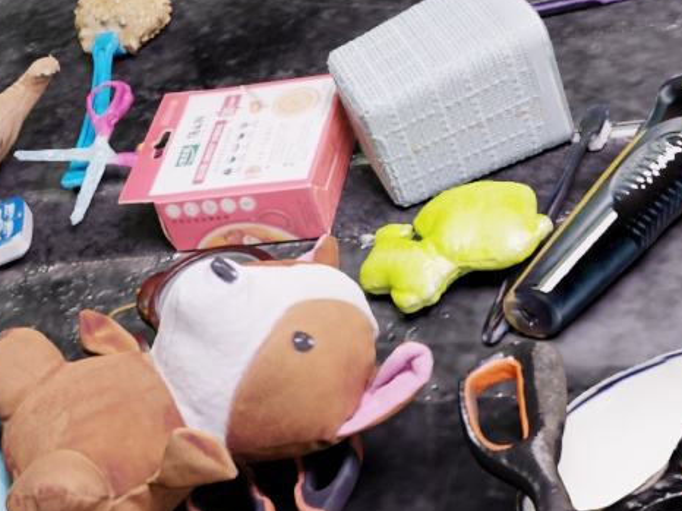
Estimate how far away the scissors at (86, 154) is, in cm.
91.5
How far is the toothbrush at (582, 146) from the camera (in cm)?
73.1
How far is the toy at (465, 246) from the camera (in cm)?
72.8
